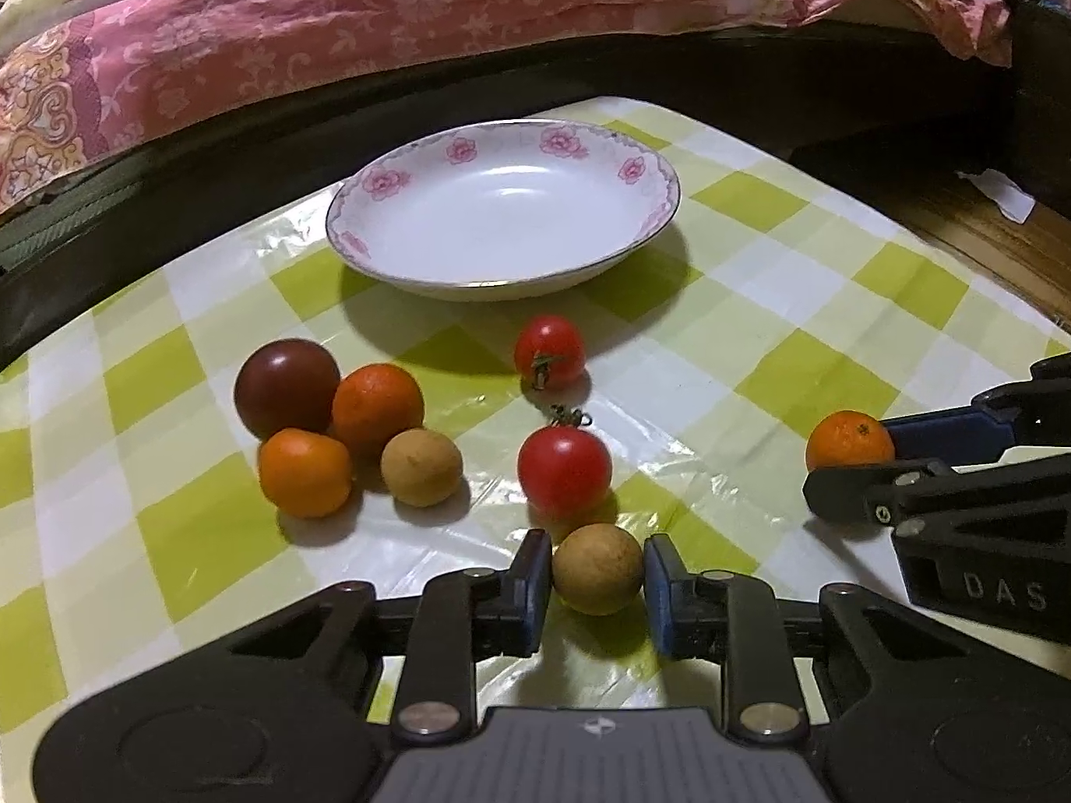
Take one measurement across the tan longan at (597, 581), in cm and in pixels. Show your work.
True size ~ 2.4 cm
Endpoints: (597, 523), (597, 616)
Apparent size = 616 - 523 = 93 px
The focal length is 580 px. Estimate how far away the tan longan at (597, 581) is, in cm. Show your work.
Distance from the camera = focal length * true size / apparent size = 580 * 2.4 / 93 = 15.0 cm
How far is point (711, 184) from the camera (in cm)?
34.0
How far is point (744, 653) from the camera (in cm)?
7.6
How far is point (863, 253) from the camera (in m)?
0.292
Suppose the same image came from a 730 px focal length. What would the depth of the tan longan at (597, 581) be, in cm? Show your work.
Distance from the camera = focal length * true size / apparent size = 730 * 2.4 / 93 = 18.8 cm
